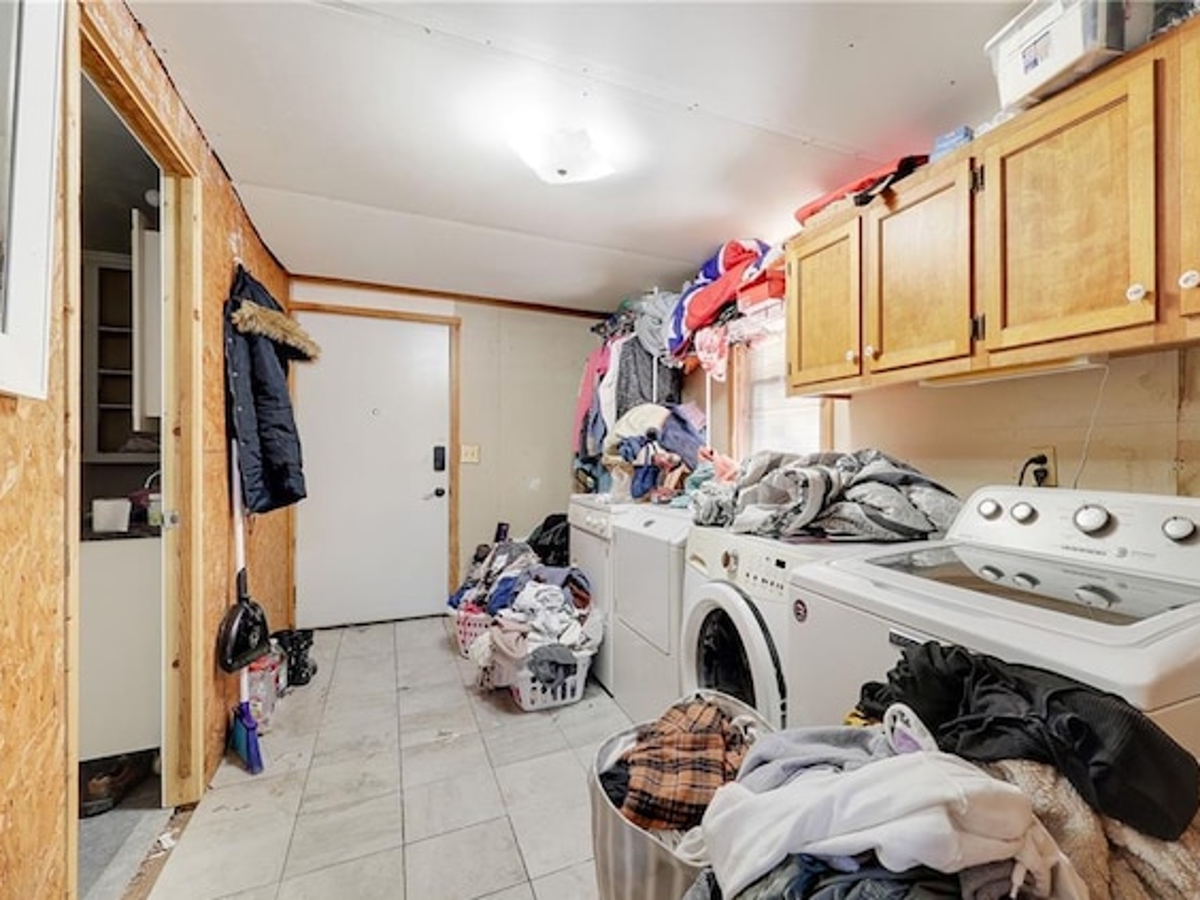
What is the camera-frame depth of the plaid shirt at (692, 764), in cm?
102.1
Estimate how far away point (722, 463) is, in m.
2.54
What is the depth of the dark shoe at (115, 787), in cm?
173.7
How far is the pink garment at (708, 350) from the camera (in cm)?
272.9
